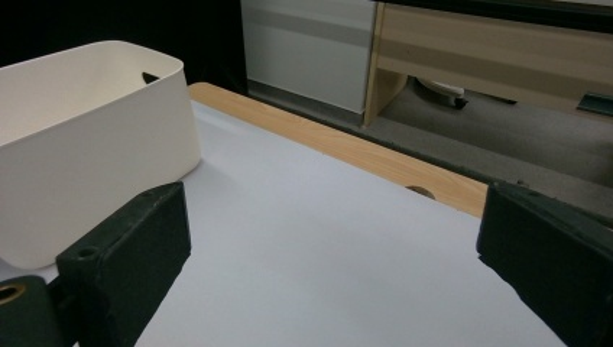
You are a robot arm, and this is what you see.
Operator: Could you tell me how far apart the point at column 331, row 75 and the bin seen at column 80, row 158 really are (mm)? Just the number.
Robot: 1423
Operator: Could you tell me how far apart the point at column 142, row 99 and the point at column 393, row 116 really are (mm)? Just the number.
Robot: 1593
Operator: Could you tell me how far apart the point at column 135, row 48 and the point at column 246, row 250 really are (mm)? Just the number.
Robot: 316
